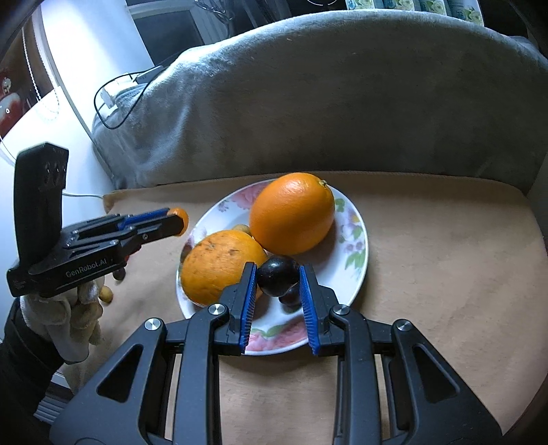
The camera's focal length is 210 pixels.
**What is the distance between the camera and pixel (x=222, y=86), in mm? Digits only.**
179

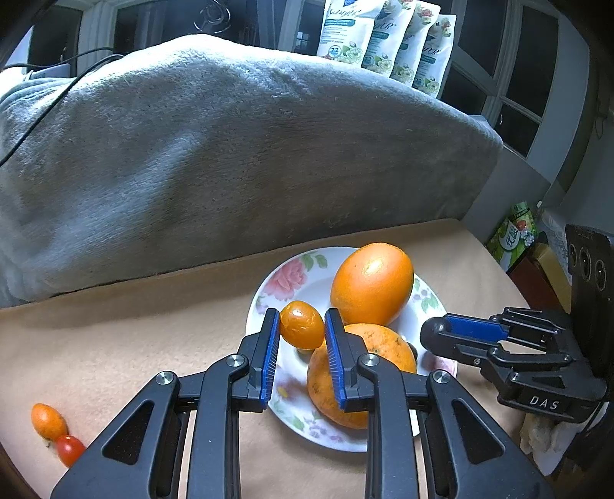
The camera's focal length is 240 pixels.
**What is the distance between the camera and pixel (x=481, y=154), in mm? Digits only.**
253

